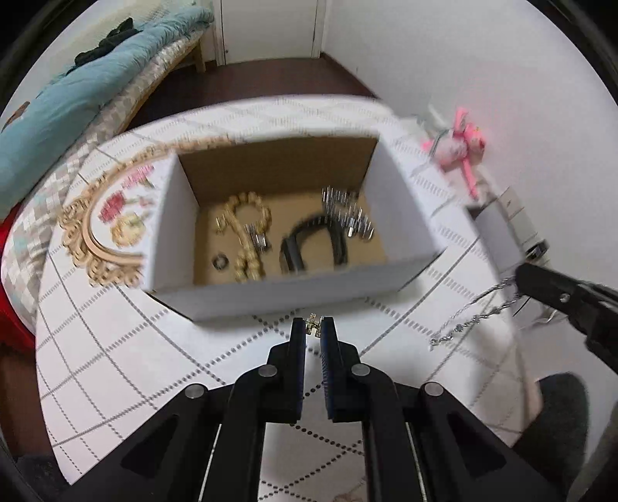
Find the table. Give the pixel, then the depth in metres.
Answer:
[115,347], 0.146 metres

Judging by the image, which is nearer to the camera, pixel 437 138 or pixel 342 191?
pixel 342 191

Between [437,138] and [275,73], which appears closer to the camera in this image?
[437,138]

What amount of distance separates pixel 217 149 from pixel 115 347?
0.632 ft

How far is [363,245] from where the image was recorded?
209mm

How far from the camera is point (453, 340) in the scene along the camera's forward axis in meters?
0.178

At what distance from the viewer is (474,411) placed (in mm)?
147

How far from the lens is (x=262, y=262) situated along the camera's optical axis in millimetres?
193

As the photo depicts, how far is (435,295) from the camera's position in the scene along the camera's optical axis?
7.68 inches

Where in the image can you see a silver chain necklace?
(471, 313)

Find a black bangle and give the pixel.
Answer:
[313,242]

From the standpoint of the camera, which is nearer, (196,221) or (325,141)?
(325,141)

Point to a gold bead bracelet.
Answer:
(247, 228)

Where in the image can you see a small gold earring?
(313, 323)

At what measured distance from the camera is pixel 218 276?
0.184 meters

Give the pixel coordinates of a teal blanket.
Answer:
(77, 89)

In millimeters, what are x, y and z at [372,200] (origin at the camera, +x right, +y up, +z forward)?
(59, 59, 218)

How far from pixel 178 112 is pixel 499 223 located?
164.6 cm

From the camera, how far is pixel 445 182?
0.869ft

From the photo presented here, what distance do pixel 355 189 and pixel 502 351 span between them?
0.236 metres

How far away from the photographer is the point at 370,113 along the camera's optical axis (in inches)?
12.73

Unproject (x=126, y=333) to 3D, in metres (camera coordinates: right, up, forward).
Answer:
(-0.162, -0.062, 0.153)

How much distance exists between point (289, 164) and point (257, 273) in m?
0.098
